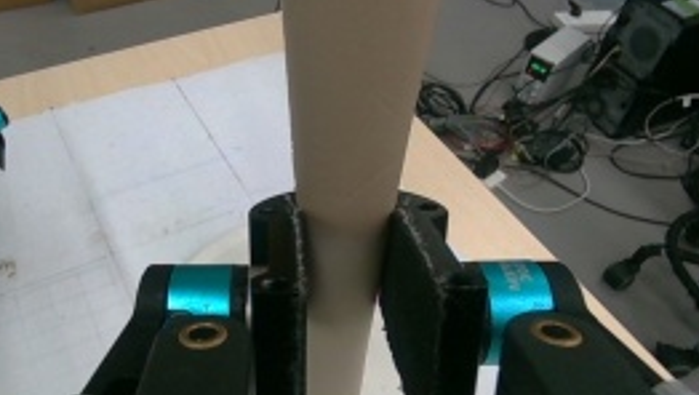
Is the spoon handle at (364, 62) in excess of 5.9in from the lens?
no
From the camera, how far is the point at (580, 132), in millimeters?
The camera is 1673mm from the point at (580, 132).
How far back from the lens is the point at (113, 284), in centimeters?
It's roughly 42.6cm from the lens.
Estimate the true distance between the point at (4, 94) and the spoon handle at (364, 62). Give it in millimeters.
629mm
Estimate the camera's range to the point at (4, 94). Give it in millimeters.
That's 577mm.
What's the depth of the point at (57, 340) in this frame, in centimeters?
About 38.8cm from the camera.
